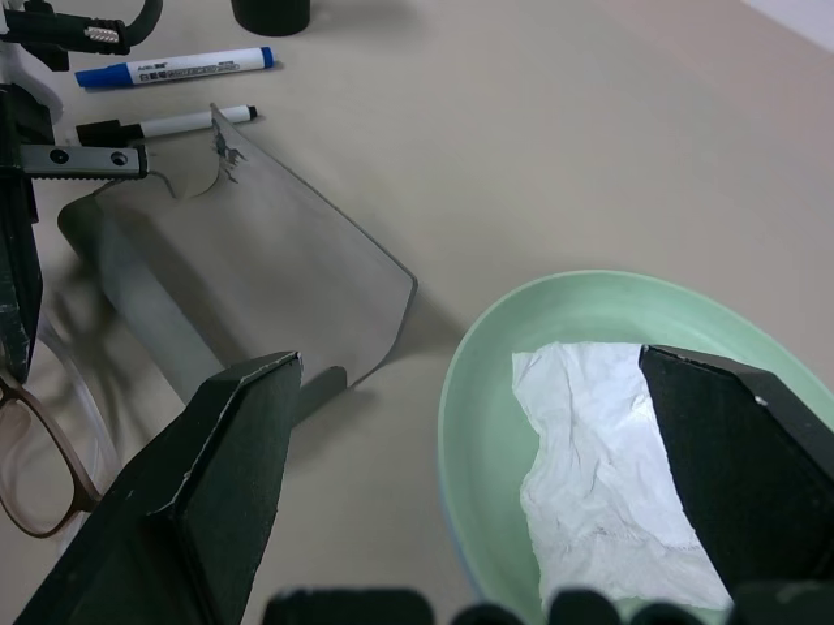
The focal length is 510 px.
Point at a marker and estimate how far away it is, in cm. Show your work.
Position in the image: (160, 70)
Endpoints: (77, 79), (273, 58)
Apparent size = sqrt((273 - 77)^2 + (79 - 58)^2) = 197 px
Real size ≈ 12.6 cm
Distance from the camera = focal length * real size / apparent size = 510 * 12.6 / 197 = 32.6 cm
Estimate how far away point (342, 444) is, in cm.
21.9
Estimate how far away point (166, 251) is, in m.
0.262
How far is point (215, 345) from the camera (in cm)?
23.7
